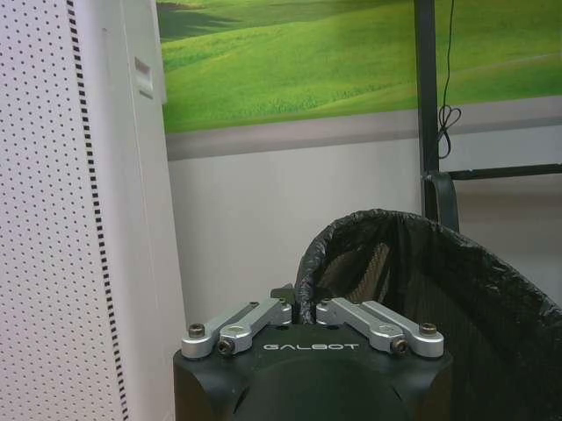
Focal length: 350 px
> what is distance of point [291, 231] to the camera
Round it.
111 centimetres.
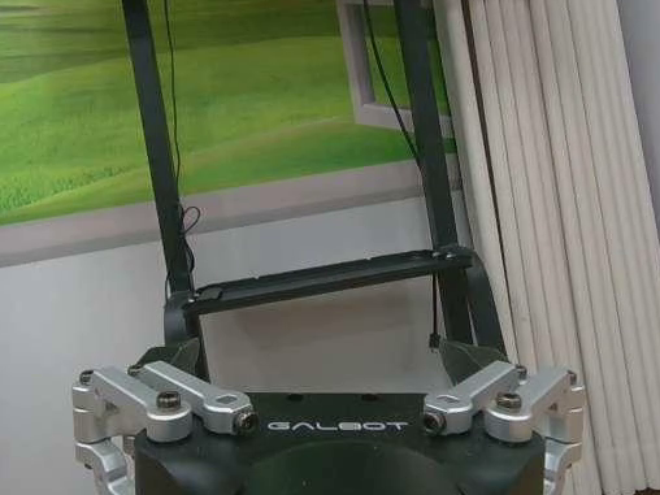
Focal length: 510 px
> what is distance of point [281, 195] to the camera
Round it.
109 centimetres.
